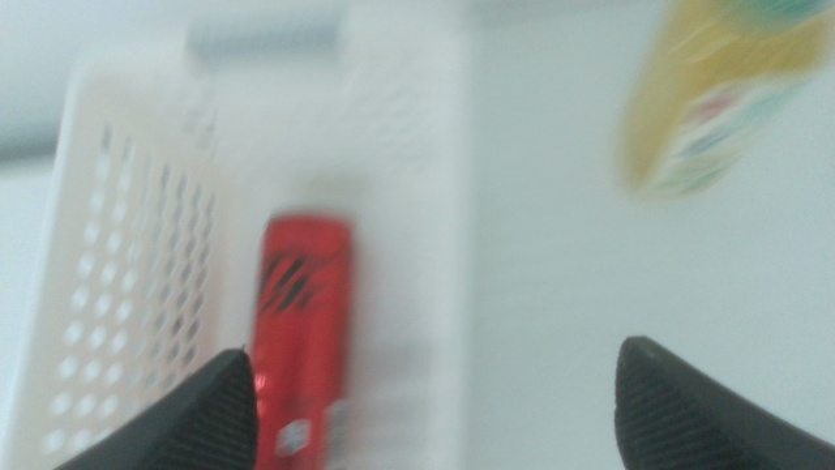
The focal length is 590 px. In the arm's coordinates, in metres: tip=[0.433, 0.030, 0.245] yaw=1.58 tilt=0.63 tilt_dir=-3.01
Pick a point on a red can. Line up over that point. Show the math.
Red can: pixel (302, 332)
Spot straight below the gripper: (466, 389)
Gap right in the image ≈ -0.084 m
Gap up in the image ≈ 0.032 m
Image right, in the arm's axes = (cos(yaw), sin(yaw)) = (cos(1.58), sin(1.58)) = (-0.009, 1.000)
Image up, in the arm's axes = (-sin(yaw), cos(yaw)) = (-1.000, -0.009)
Move = gap right · image right + gap up · image up = -0.084 · (-0.009, 1.000) + 0.032 · (-1.000, -0.009) = (-0.031, -0.084) m
New position = tip + move = (0.433, 0.030) + (-0.031, -0.084) = (0.402, -0.054) m
Distance to move = √((-0.031)² + (-0.084)²) = 0.090 m
Lined up to begin with (within 0.02 m)? 0.090 ≥ 0.02, so no
